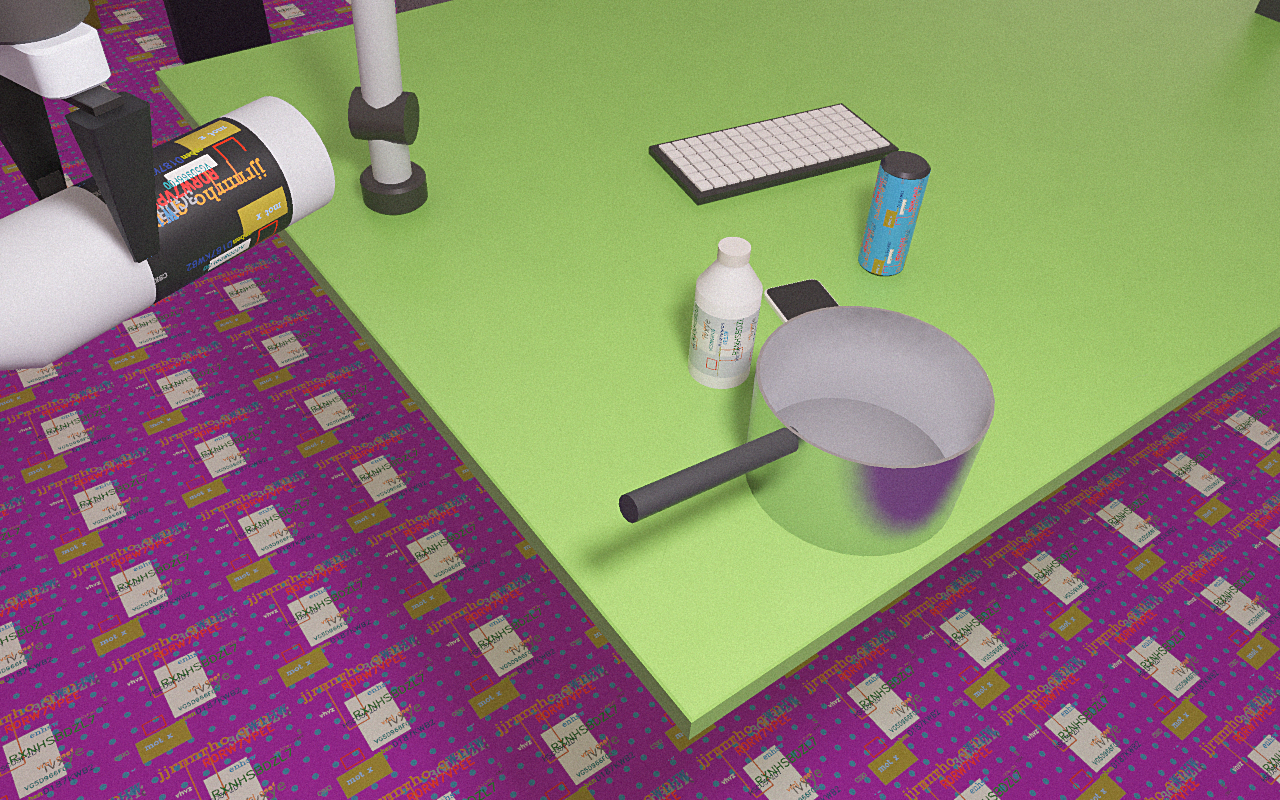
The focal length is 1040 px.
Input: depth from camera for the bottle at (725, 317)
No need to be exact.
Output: 1.0 metres
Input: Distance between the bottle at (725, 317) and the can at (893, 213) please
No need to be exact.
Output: 0.3 metres
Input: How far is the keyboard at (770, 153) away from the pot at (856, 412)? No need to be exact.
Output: 0.5 metres
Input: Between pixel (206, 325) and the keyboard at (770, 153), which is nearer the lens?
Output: the keyboard at (770, 153)
